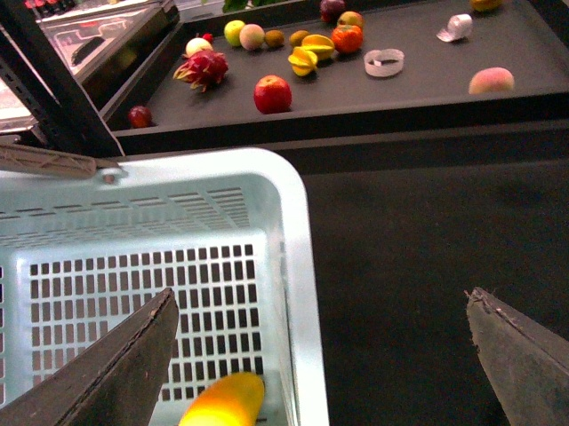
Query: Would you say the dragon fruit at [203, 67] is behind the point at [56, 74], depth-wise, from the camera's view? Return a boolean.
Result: True
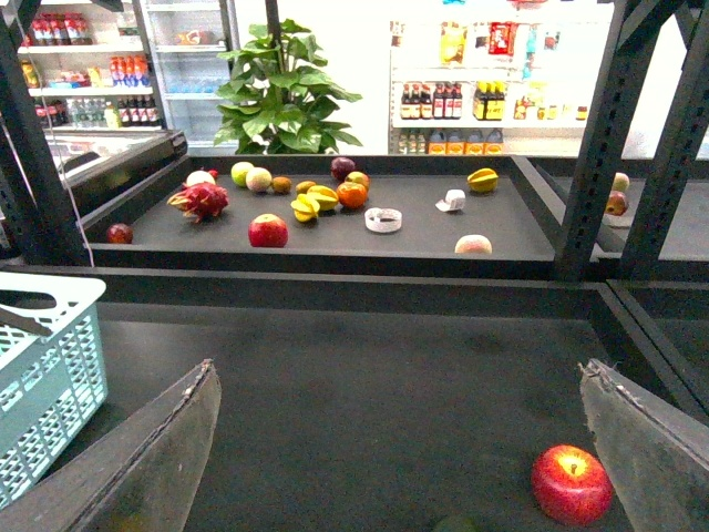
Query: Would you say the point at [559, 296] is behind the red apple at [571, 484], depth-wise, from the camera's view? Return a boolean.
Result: True
